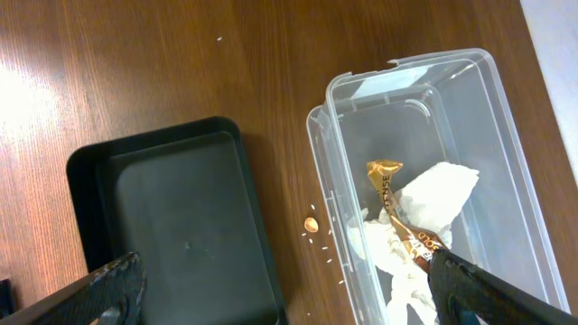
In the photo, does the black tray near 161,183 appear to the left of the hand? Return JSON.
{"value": true}
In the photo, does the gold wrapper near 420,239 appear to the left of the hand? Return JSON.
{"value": false}
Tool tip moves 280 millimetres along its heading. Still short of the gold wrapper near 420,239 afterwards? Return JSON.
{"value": false}
